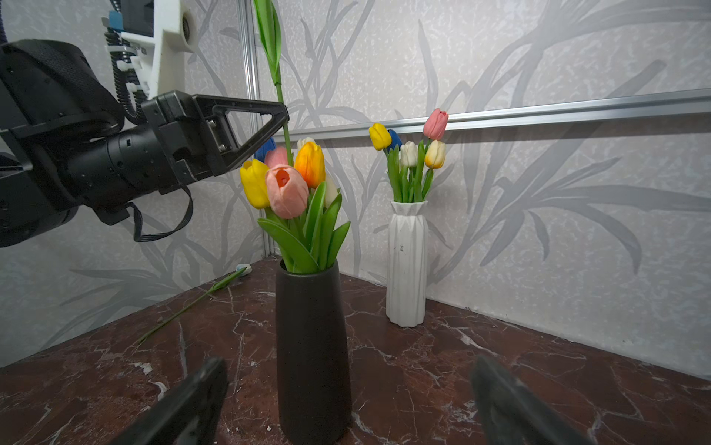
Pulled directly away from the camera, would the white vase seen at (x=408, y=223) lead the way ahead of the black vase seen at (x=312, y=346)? Yes
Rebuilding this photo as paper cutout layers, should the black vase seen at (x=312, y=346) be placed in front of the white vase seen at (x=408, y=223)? Yes
